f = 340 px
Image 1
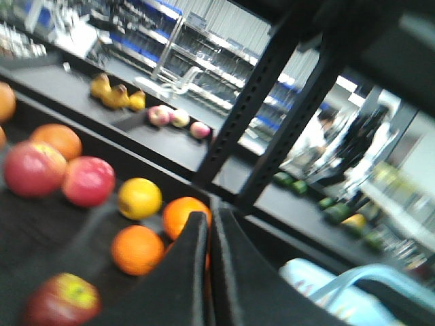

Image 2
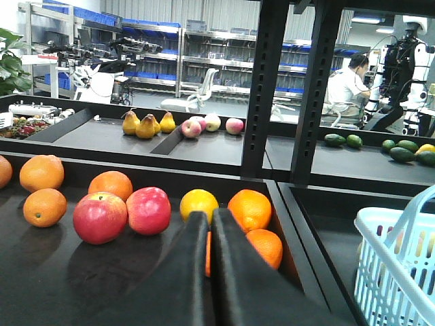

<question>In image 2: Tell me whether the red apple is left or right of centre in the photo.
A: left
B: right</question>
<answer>A</answer>
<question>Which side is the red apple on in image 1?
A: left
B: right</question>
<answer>A</answer>
